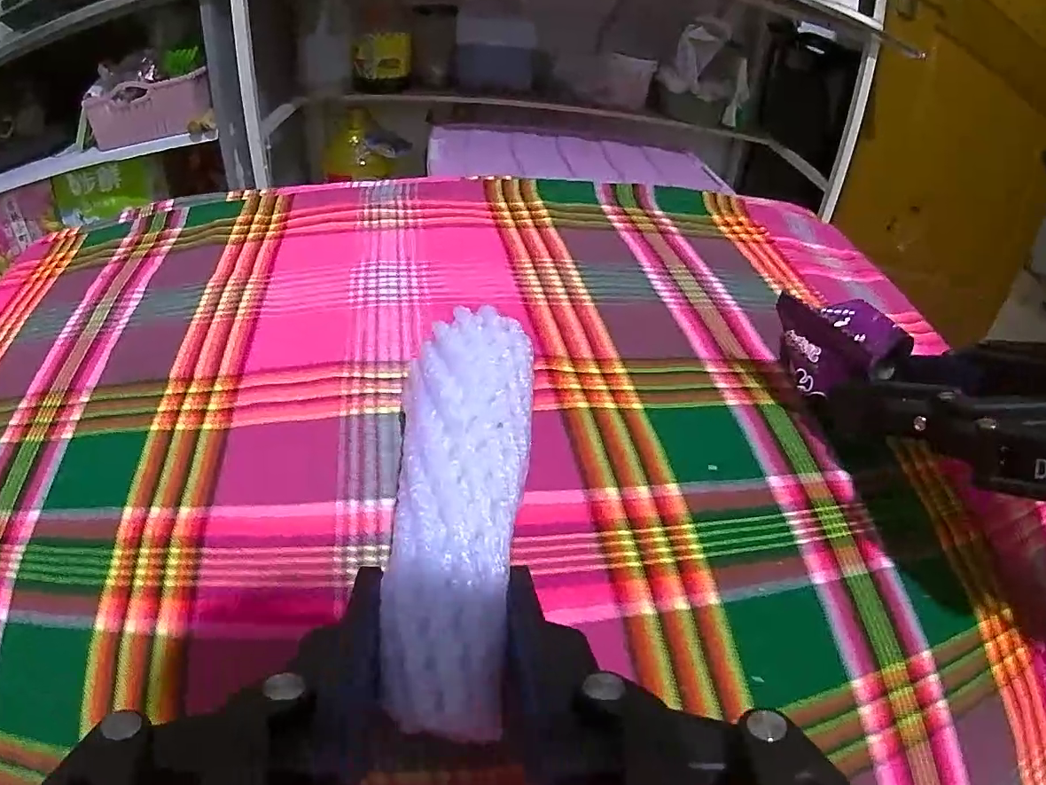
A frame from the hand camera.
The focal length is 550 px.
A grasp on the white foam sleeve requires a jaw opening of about 26 millimetres.
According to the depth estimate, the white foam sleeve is 139 millimetres from the camera.
